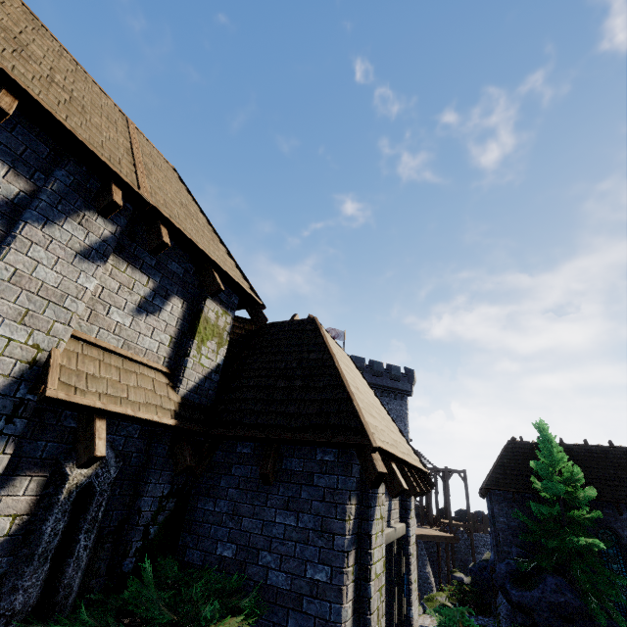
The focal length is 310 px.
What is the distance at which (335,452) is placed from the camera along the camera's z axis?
4992 mm

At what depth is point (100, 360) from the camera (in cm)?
441

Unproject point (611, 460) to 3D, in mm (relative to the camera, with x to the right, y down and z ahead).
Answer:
(18555, 9171, 19500)

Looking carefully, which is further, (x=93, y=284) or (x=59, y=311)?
(x=93, y=284)

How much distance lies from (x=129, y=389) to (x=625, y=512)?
1030 inches

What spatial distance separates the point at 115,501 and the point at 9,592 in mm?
1251

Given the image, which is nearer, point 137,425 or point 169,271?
point 137,425

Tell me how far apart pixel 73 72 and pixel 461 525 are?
48425mm

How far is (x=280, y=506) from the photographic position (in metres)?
4.94

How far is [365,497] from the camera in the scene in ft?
16.6

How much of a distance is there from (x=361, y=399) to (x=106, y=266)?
5047 mm

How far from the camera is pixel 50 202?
393 cm

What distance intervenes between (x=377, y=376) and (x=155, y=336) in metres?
34.6

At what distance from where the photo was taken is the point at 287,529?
15.6 ft

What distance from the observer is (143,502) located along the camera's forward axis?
15.4 ft

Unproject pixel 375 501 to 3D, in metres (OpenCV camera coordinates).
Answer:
(1.03, 3.10, 5.19)

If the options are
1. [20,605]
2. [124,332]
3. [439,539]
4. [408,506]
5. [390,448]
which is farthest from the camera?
[439,539]

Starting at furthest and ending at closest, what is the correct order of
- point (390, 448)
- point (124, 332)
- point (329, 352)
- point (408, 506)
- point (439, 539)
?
1. point (439, 539)
2. point (408, 506)
3. point (329, 352)
4. point (390, 448)
5. point (124, 332)

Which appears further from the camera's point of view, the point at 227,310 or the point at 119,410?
the point at 227,310

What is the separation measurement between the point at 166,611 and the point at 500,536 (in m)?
23.1

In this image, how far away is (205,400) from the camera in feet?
19.7

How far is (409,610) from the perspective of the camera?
7.06 metres

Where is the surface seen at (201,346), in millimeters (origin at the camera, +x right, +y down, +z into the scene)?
(-2161, 632, 6039)
